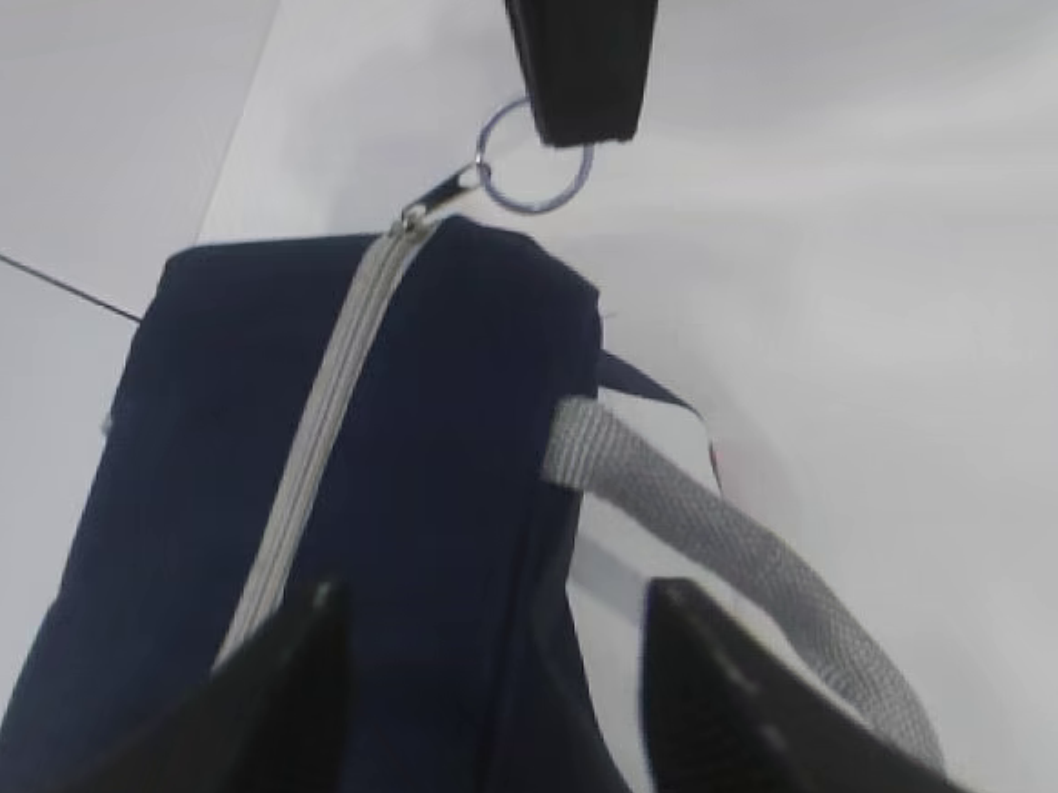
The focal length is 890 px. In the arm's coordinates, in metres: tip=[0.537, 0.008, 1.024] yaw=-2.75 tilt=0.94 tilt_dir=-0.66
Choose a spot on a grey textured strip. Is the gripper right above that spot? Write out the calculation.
Grey textured strip: pixel (598, 455)
Spot straight below the gripper: (891, 741)
Offset right in the picture ≈ -0.003 m
Offset up in the picture ≈ 0.040 m
Picture right, in the arm's axes = (cos(yaw), sin(yaw)) = (cos(-2.75), sin(-2.75)) = (-0.924, -0.382)
Picture up, in the arm's axes = (-sin(yaw), cos(yaw)) = (0.382, -0.924)
Move = offset right * picture right + offset up * picture up = -0.003 * (-0.924, -0.382) + 0.040 * (0.382, -0.924) = (0.018, -0.036) m
Goal = tip + move = (0.537, 0.008) + (0.018, -0.036) = (0.555, -0.028) m
Length of the move = sqrt(0.018^2 + (-0.036)^2) = 0.040 m
Lined up (within 0.02 m)? 0.040 >= 0.02, so no
